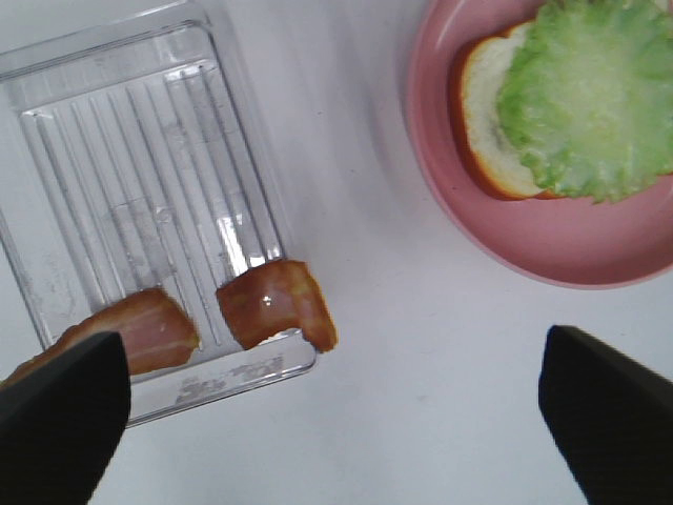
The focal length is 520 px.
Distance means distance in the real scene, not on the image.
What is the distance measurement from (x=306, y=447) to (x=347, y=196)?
0.16m

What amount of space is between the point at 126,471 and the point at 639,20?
40.0cm

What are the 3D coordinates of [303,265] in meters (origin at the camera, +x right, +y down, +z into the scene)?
(-0.019, 0.022, 0.312)

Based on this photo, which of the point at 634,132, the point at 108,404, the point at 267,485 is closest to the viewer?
the point at 108,404

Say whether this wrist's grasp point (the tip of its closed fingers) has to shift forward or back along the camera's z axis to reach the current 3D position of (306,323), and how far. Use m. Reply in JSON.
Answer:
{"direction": "forward", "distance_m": 0.161}

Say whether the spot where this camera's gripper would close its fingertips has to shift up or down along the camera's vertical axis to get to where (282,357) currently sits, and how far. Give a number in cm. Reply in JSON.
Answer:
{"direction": "down", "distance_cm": 4.1}

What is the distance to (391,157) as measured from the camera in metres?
0.32

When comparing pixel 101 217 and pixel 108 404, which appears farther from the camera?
pixel 101 217

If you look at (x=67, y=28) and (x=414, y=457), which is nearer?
(x=67, y=28)

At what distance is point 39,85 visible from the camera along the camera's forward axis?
0.30 metres

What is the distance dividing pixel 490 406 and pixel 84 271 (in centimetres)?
26.3

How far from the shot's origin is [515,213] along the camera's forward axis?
314 millimetres

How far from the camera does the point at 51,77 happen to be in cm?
29.9

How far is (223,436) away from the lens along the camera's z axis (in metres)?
0.32

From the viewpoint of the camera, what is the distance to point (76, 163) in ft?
1.00

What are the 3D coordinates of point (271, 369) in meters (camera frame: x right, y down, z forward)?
(-0.034, 0.076, 0.281)

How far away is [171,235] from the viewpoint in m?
0.31

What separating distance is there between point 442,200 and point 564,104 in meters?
0.08

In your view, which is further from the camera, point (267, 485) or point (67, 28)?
point (267, 485)

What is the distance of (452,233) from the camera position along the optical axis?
1.052 ft

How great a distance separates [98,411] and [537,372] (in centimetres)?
29.1

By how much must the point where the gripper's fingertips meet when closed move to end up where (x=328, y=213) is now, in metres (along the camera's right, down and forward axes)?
(-0.004, -0.042, 0.195)

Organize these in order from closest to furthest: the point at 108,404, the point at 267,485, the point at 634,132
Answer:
1. the point at 108,404
2. the point at 634,132
3. the point at 267,485

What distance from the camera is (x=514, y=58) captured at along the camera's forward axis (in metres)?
0.29

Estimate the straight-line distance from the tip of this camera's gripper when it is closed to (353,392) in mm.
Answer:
218

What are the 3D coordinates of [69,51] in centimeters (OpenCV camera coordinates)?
(-15.1, -10.2, 29.9)
